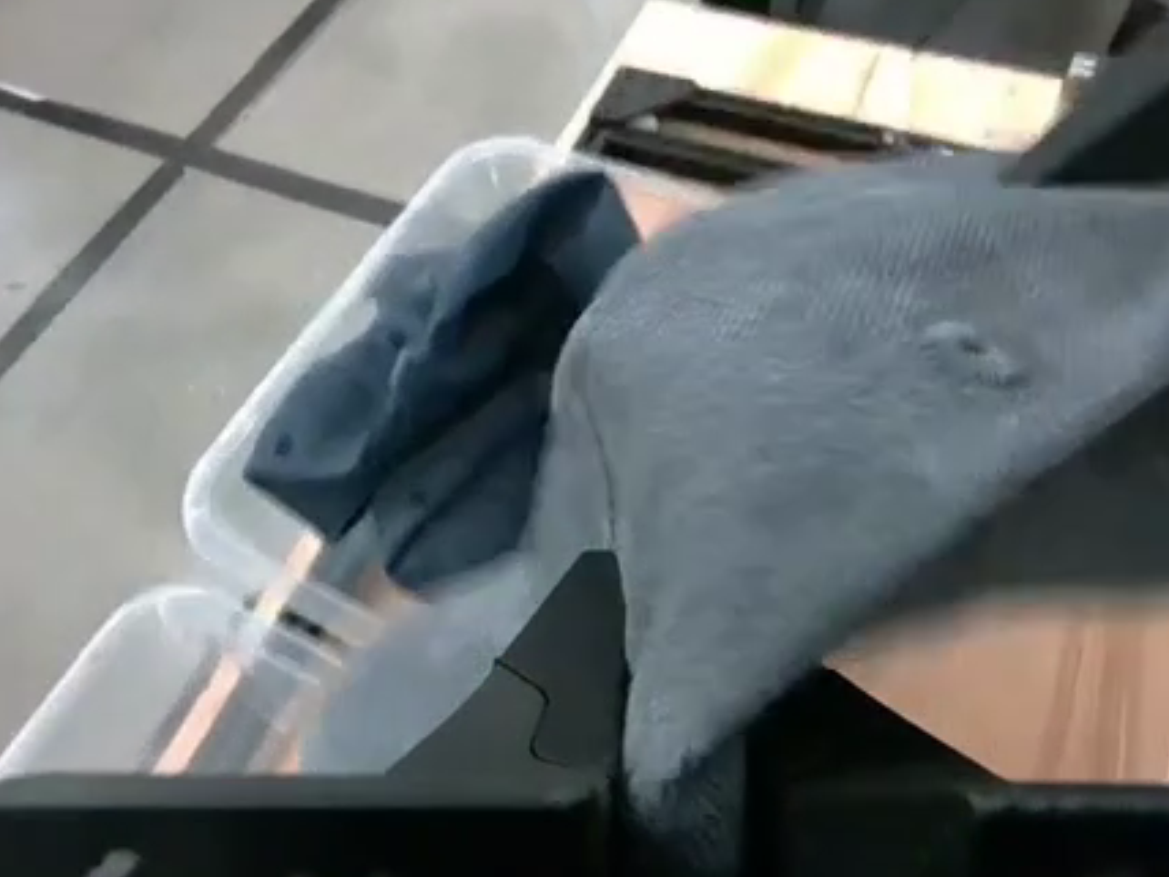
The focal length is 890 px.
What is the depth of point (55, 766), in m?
0.319
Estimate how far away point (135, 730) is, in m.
0.344
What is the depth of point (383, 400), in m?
0.356
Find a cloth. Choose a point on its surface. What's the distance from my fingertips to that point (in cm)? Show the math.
Where the fingertips would meet: at (647, 602), depth ≈ 11.0 cm
Cloth: at (400, 441), depth ≈ 34.8 cm
Ahead = object depth - fingertip depth = 34.8 - 11.0 = 23.8 cm
Right of the fingertips ≈ -7.5 cm
Down from the fingertips ≈ -2.2 cm
Distance = sqrt(ahead^2 + right^2 + down^2) = sqrt(23.8^2 + (-7.5)^2 + (-2.2)^2) = 25.1 cm
